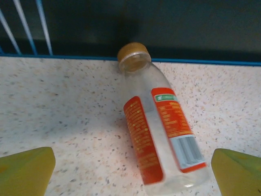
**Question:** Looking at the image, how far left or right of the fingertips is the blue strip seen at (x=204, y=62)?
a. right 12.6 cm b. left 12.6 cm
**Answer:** a

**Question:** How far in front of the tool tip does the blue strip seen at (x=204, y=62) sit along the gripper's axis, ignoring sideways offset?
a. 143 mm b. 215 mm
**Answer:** b

